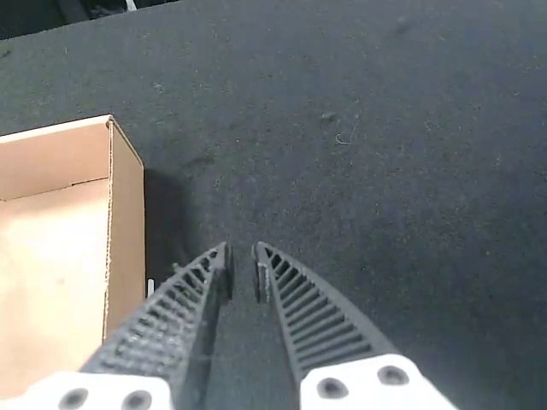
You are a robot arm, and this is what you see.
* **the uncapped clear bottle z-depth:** not found
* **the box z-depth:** 11.0 inches
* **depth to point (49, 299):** 10.4 inches
